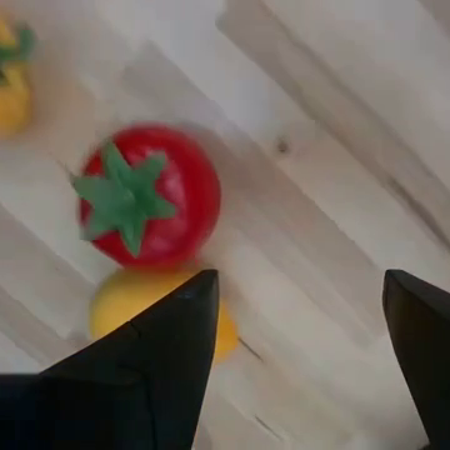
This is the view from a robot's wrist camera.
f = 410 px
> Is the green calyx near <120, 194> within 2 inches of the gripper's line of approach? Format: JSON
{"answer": false}
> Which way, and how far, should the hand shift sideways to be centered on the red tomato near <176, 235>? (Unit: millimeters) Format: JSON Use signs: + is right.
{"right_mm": -54}
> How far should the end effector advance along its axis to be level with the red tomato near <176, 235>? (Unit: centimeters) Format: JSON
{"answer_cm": 7.4}
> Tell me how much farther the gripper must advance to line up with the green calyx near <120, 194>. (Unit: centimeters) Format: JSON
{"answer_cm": 7.5}
